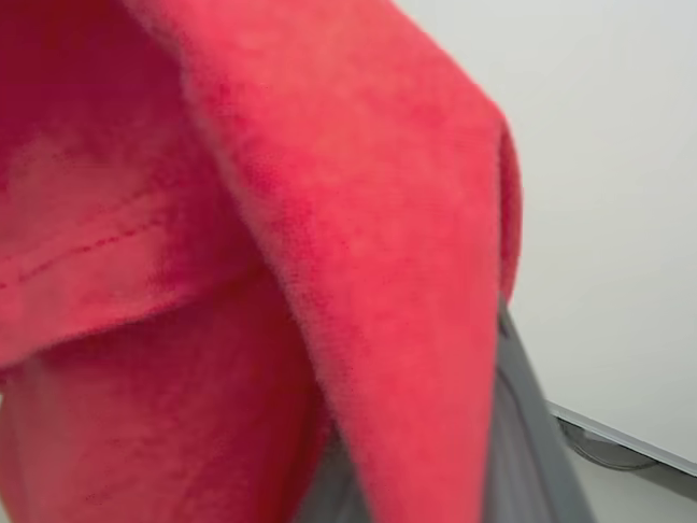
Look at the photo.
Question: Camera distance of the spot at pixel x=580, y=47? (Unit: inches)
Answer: 20.5 in.

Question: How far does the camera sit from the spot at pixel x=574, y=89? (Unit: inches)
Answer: It's about 21.3 in away.

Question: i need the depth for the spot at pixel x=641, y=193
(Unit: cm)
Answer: Looks like 54.0 cm.

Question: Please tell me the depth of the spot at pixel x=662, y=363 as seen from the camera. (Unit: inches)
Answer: Roughly 23.7 in.

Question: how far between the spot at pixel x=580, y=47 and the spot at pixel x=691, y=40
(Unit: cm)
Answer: Around 11.1 cm, point to point.

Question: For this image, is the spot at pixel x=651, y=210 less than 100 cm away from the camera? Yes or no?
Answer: yes

